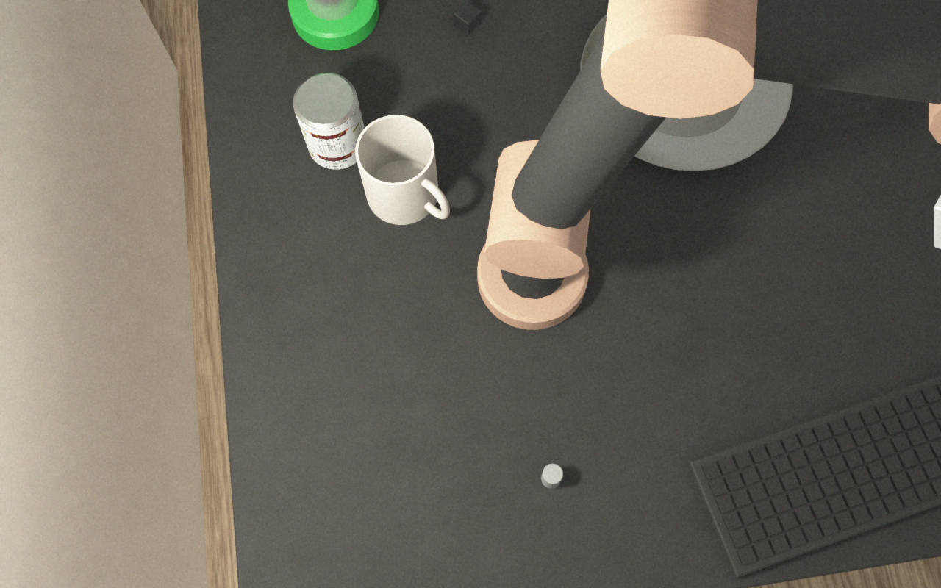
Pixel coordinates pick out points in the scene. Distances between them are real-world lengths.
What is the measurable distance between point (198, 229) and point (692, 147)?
1.263m

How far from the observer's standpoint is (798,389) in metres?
1.121

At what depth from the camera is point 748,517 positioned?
105.7 cm

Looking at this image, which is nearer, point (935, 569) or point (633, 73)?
point (633, 73)

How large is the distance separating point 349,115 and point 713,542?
0.623 metres

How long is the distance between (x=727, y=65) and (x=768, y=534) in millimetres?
610

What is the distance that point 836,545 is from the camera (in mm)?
1062

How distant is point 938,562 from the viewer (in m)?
1.880

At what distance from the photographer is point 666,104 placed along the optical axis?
0.670m

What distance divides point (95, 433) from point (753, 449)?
35.91 inches

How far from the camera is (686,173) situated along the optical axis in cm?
121.4

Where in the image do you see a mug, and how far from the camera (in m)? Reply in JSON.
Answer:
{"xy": [397, 162], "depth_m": 1.221}

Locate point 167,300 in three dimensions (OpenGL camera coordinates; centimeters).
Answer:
(-58.4, -1.3, -190.1)

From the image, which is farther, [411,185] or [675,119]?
[675,119]

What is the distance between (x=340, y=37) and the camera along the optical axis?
125.2 cm

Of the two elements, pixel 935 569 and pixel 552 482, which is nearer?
pixel 552 482

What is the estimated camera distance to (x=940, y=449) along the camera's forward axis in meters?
1.078

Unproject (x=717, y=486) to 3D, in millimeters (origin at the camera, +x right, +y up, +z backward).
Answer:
(268, -209, -1068)
